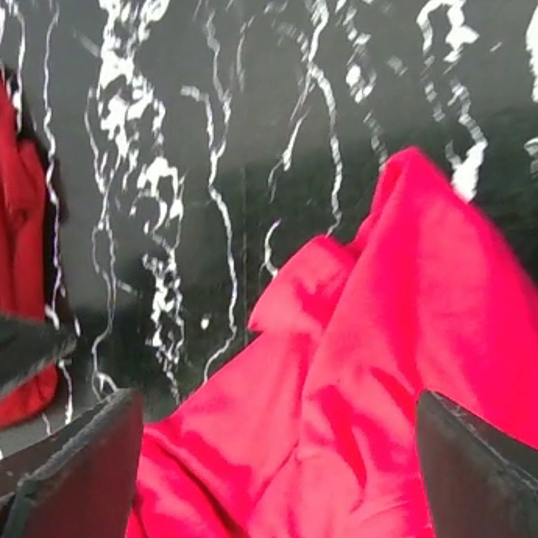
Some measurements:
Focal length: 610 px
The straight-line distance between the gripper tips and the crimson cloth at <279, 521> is 18.3 cm.
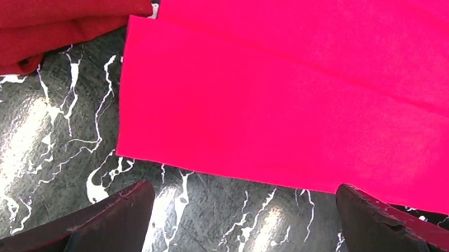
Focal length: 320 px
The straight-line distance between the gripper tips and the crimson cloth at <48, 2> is 17.4 cm.
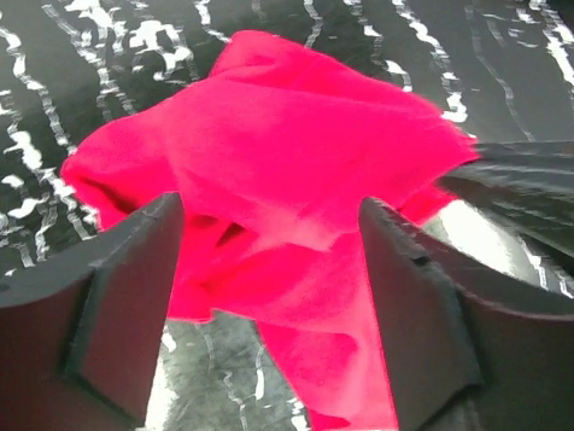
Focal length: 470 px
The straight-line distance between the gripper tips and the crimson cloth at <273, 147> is 6.2 cm.
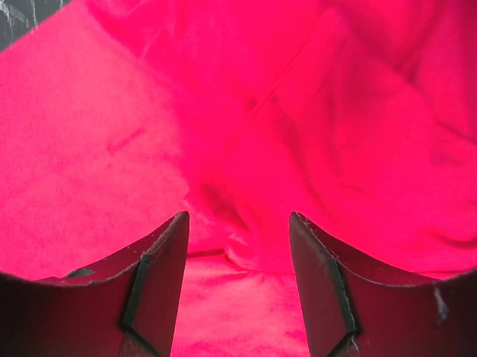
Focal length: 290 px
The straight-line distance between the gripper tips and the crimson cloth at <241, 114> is 8.1 cm.
